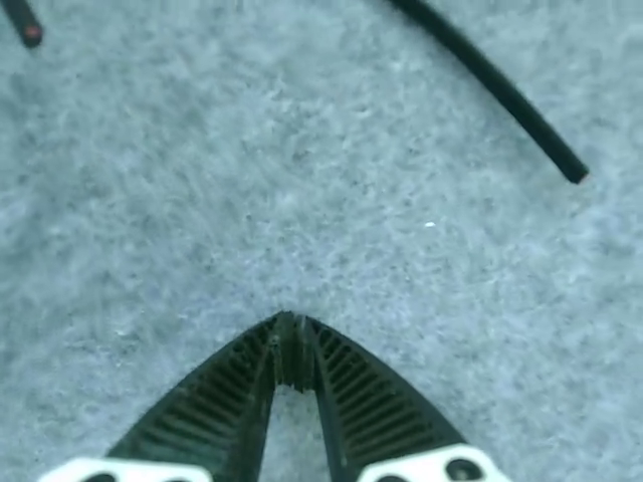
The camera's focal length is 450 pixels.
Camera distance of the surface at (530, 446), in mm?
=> approximately 127 millimeters
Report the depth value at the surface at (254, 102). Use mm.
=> approximately 110 millimeters
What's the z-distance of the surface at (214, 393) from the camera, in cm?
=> approximately 9.3 centimeters
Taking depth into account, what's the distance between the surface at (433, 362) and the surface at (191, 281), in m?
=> approximately 0.067 meters
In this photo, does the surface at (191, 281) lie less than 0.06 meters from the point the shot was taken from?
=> no
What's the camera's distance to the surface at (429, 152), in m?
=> approximately 0.113 meters
